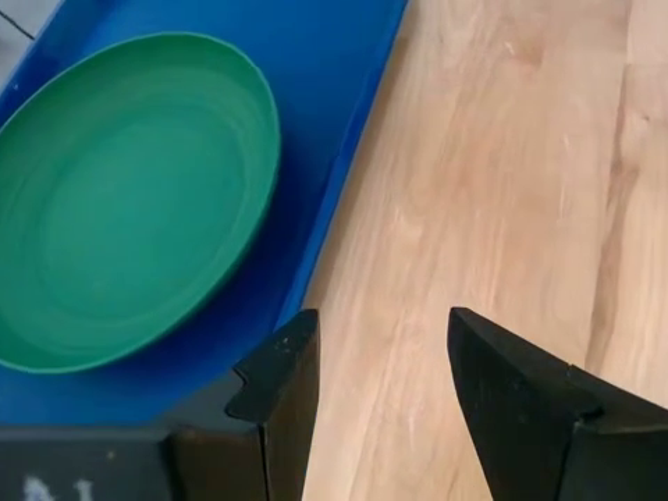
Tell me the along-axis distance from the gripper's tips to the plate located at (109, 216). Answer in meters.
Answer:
0.224m
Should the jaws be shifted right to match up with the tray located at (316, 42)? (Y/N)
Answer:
N
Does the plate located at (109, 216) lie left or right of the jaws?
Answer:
left
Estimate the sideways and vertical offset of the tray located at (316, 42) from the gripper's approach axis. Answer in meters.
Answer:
left: 0.032m and up: 0.093m
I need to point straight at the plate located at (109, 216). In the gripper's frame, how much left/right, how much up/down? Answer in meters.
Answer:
left: 0.184m and down: 0.031m
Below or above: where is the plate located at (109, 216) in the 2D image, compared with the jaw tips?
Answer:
above
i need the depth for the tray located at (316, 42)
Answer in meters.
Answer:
0.356m
